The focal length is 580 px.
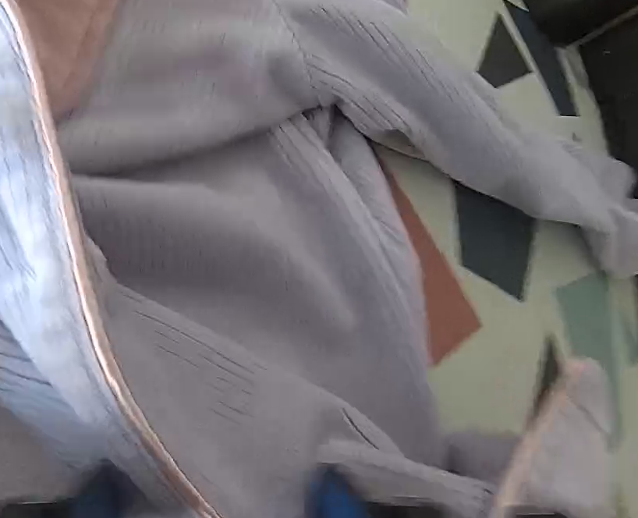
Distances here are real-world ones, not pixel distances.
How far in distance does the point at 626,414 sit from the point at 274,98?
38.0 centimetres

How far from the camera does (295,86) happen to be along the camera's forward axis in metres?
0.230

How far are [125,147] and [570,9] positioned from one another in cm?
51.0

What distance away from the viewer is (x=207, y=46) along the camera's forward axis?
0.210 metres

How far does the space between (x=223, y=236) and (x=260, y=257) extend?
15 mm

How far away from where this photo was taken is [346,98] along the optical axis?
24.7 cm

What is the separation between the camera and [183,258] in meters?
0.183

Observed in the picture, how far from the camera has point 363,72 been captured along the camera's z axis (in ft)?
0.807

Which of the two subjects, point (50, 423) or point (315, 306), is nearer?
point (50, 423)

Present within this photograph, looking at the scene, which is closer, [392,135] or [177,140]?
[177,140]

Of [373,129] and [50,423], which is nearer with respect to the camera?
[50,423]

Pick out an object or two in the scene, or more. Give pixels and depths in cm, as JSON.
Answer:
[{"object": "lilac ribbed jacket", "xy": [186, 259], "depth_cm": 18.4}]

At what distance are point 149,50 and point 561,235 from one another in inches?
12.80

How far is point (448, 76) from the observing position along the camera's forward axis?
0.258m

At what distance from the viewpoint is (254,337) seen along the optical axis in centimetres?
19.4

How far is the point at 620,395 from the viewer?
1.366 feet

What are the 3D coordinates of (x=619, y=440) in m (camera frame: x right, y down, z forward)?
(0.244, 0.131, 0.400)

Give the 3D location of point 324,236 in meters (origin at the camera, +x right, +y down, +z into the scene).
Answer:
(0.002, -0.009, 0.224)
